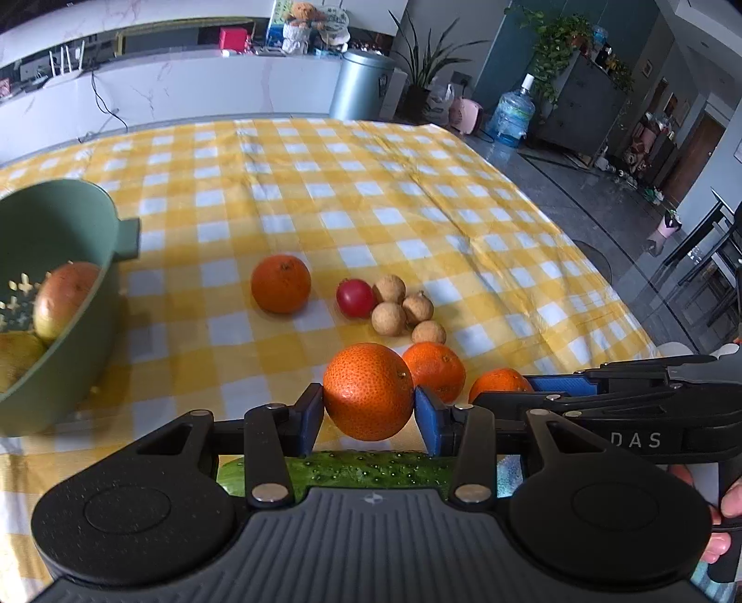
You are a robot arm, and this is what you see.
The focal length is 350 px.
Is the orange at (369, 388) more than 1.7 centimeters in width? yes
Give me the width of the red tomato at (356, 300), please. 3.0 centimeters
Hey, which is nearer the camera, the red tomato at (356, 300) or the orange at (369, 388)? the orange
